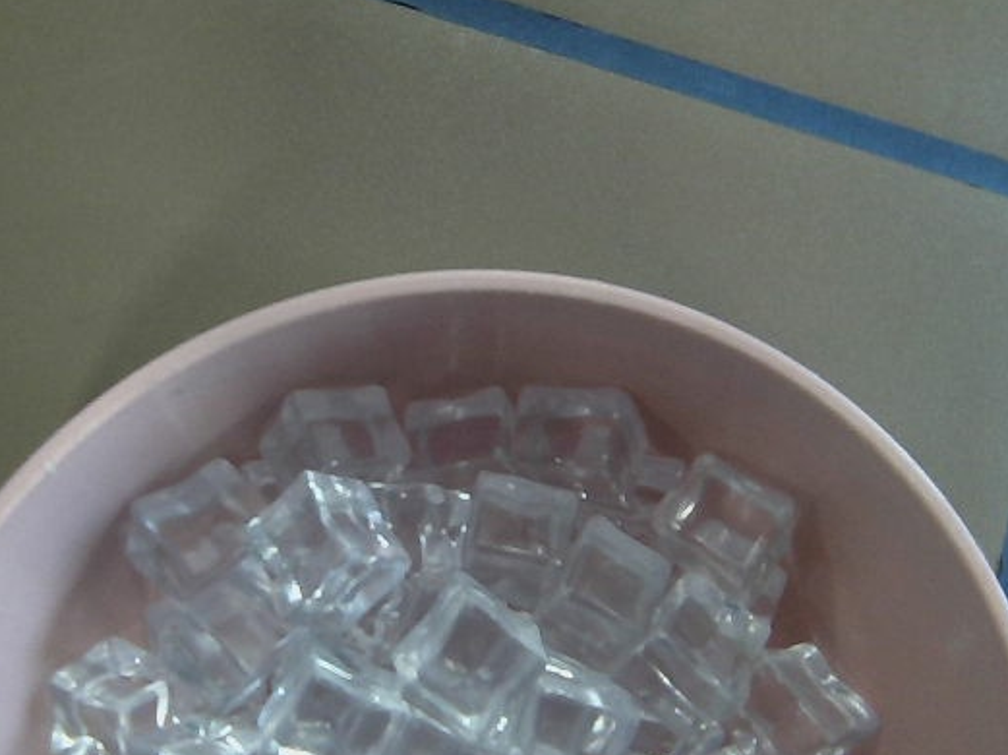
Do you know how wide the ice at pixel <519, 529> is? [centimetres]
approximately 2.1cm

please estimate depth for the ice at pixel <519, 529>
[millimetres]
approximately 193mm

